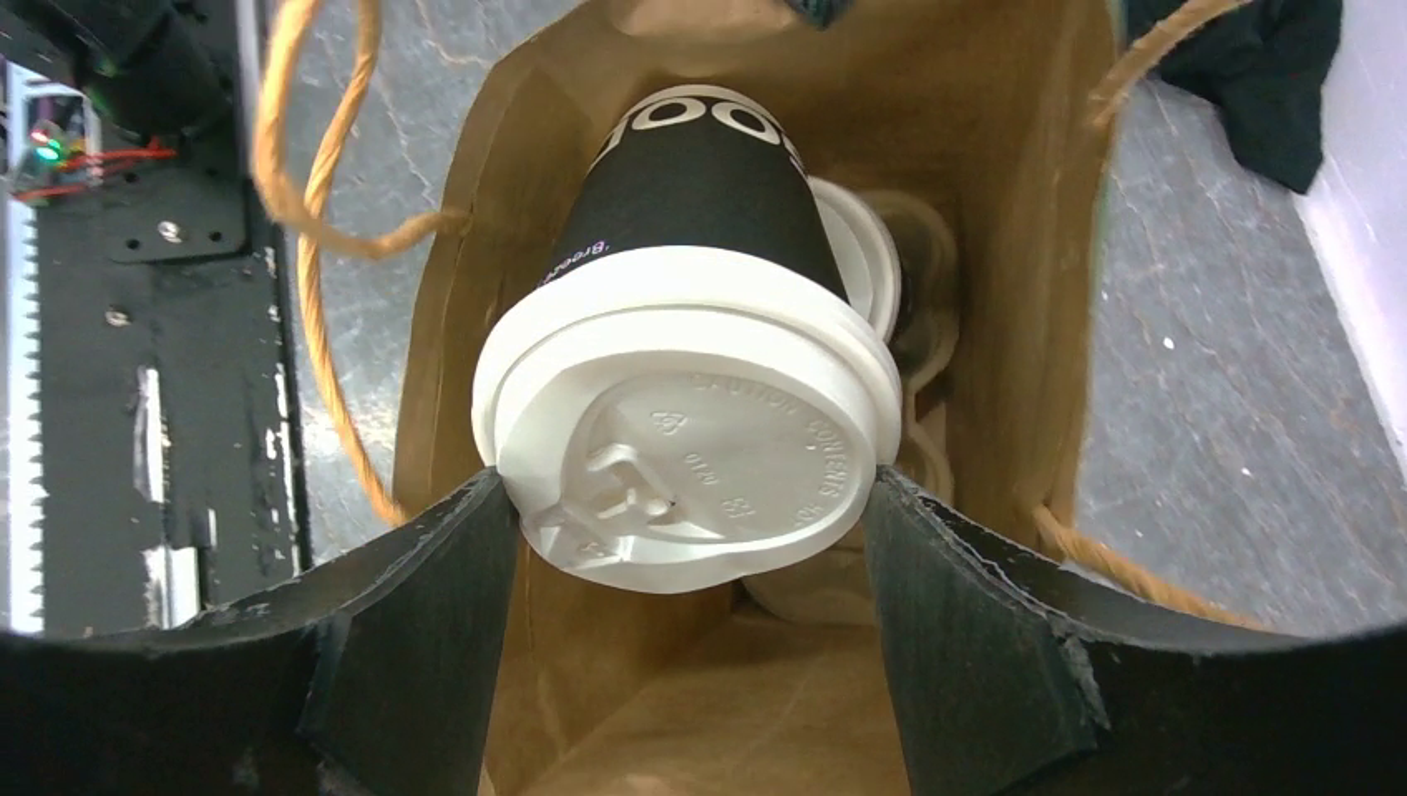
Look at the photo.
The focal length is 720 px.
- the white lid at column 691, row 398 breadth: 7.6 centimeters
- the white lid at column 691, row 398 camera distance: 12.7 centimeters
